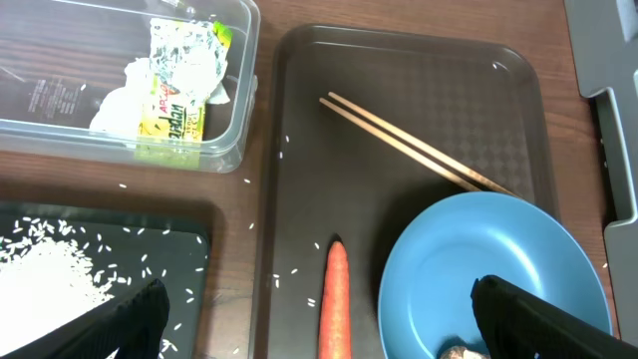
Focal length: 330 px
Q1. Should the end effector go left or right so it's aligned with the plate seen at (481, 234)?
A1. Right

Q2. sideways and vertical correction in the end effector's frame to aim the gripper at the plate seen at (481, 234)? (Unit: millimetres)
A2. Right by 156 mm and down by 113 mm

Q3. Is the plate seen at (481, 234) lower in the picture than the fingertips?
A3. No

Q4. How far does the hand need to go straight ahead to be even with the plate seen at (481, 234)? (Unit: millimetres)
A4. 187 mm

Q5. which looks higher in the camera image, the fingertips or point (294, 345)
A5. The fingertips

